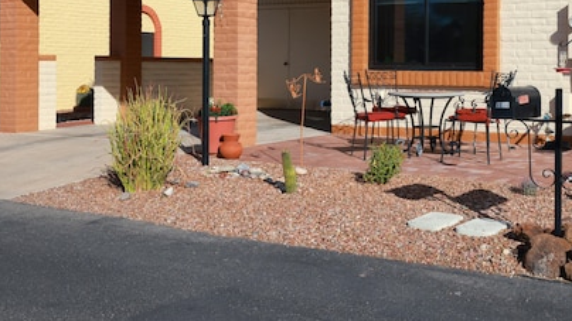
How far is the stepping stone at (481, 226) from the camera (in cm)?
601.2
